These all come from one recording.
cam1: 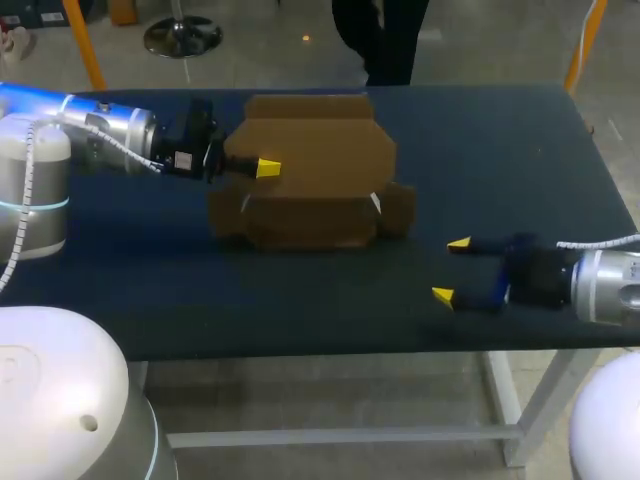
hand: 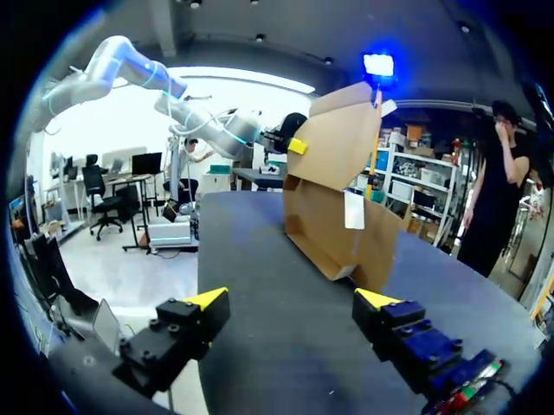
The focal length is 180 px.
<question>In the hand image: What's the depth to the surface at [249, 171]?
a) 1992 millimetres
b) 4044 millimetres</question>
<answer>a</answer>
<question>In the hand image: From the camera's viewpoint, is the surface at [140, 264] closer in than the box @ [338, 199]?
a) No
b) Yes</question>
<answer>a</answer>
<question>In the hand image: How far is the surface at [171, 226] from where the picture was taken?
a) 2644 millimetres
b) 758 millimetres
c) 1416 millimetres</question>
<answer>c</answer>
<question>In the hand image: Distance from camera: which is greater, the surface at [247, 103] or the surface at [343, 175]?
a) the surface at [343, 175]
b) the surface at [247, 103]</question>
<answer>b</answer>
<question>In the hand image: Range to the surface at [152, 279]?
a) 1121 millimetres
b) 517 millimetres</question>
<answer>a</answer>
